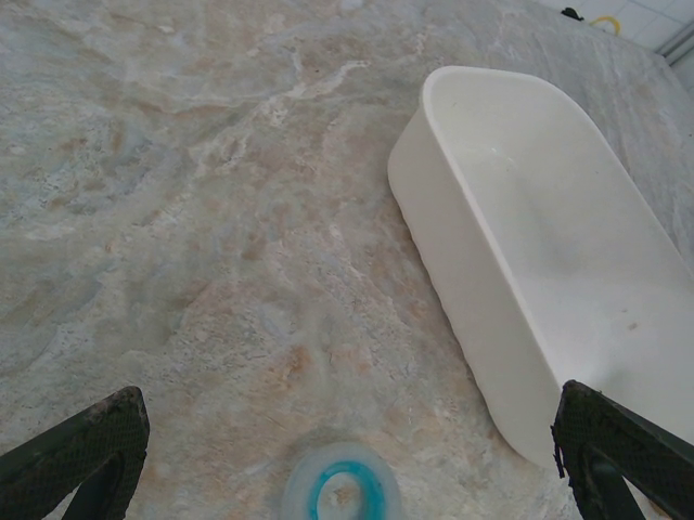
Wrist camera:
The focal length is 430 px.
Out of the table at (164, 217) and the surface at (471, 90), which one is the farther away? surface at (471, 90)
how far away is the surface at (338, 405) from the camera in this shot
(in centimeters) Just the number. 20.4
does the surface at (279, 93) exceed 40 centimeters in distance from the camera No
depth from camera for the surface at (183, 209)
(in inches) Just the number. 8.4
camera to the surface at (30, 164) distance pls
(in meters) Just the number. 0.192
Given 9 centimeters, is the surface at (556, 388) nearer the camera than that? No
